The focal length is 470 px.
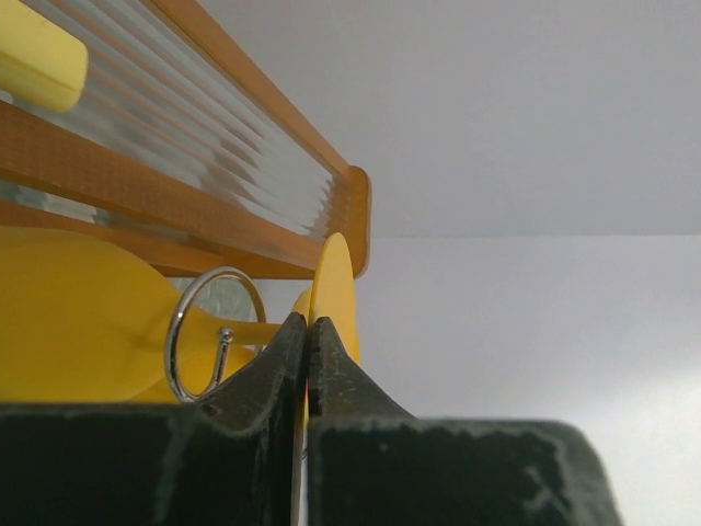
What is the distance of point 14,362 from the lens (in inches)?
6.24

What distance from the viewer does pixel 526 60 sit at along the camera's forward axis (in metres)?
0.417

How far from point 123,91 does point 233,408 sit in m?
0.147

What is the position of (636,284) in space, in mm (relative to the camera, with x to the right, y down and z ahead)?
(446, 33, 749)

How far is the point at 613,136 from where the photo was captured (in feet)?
1.686

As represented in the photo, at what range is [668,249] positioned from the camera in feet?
2.458

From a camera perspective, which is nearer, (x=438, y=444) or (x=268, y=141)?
(x=438, y=444)

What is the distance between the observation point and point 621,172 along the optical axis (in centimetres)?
58.5

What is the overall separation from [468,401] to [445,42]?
0.564m

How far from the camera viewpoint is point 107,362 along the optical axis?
0.537 feet

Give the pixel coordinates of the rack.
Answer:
(214, 329)

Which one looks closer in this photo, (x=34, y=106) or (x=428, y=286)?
(x=34, y=106)

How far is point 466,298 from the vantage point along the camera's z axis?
0.816 m

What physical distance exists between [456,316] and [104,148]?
2.358 feet

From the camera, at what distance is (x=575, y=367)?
74.2cm

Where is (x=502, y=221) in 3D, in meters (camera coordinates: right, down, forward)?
(0.242, -0.065, 0.764)

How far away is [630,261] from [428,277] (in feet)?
1.039

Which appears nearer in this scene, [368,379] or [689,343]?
[368,379]
